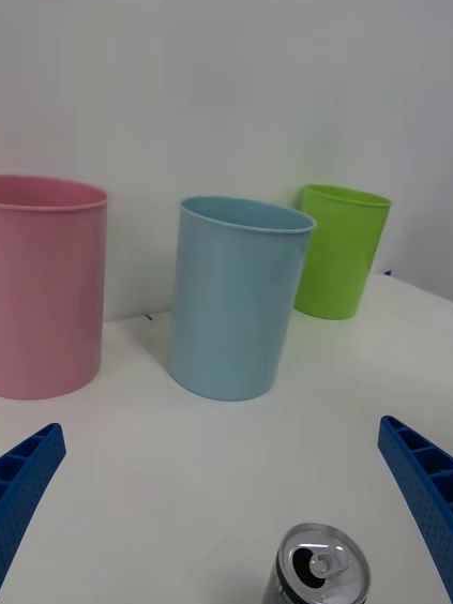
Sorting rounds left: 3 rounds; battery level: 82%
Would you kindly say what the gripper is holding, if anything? Nothing
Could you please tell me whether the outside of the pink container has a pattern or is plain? The outside of the pink container is plain, with no pattern.
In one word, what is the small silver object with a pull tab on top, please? Can
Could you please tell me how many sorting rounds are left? 3 rounds
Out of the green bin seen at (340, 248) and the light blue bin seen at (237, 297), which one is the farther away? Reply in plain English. It would be the green bin.
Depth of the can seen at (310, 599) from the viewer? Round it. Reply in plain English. Looks like 22cm.
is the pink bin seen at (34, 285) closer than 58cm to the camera yes
